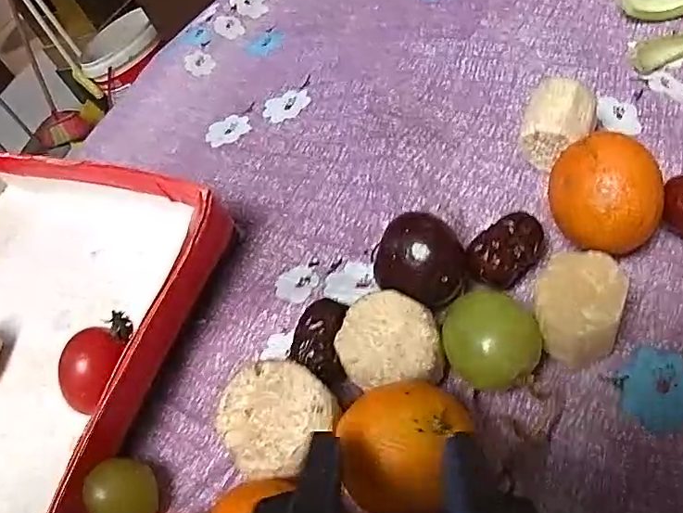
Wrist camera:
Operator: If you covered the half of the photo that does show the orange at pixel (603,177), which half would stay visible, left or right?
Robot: Left.
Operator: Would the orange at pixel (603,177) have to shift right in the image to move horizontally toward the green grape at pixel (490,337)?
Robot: No.
